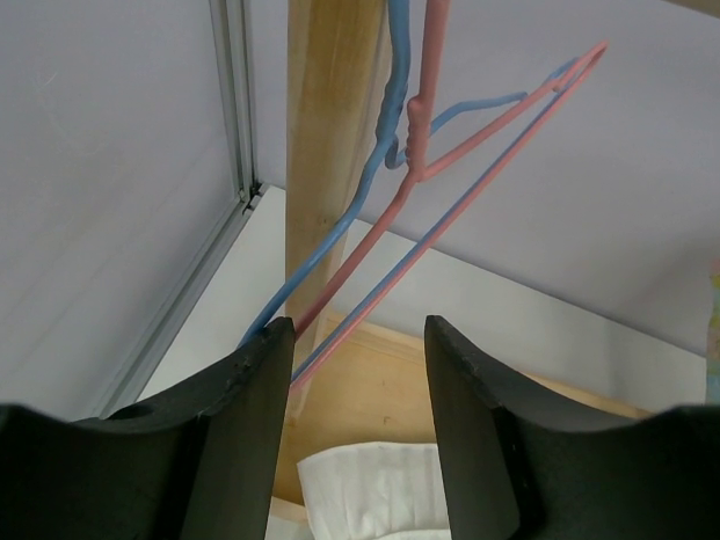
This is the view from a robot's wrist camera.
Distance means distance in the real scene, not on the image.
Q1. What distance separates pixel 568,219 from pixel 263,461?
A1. 21.4 in

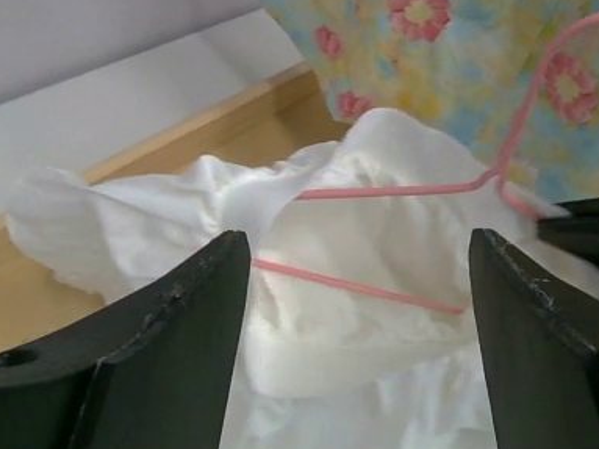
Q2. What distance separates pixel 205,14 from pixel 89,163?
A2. 9.1 in

